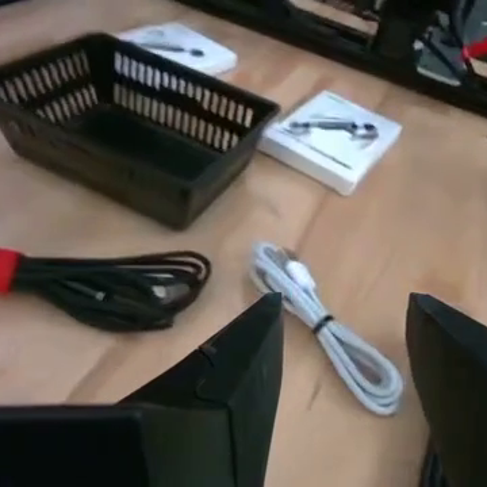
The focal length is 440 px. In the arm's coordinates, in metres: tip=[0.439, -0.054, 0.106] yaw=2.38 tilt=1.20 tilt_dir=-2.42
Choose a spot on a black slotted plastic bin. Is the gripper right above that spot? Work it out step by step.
Black slotted plastic bin: at (119, 121)
Where the gripper would land: (281, 483)
Gap right in the picture ~ -0.139 m
Gap up in the picture ~ 0.240 m
Picture right, in the arm's axes = (cos(yaw), sin(yaw)) = (cos(2.38), sin(2.38)) = (-0.724, 0.690)
Picture up, in the arm's axes = (-sin(yaw), cos(yaw)) = (-0.690, -0.724)
Move = gap right * picture right + gap up * picture up = -0.139 * (-0.724, 0.690) + 0.240 * (-0.690, -0.724) = (-0.065, -0.270) m
Goal = tip + move = (0.439, -0.054) + (-0.065, -0.270) = (0.374, -0.324) m
Length of the move = sqrt((-0.065)**2 + (-0.270)**2) = 0.278 m
Lined up (within 0.02 m)? 0.278 >= 0.02, so no
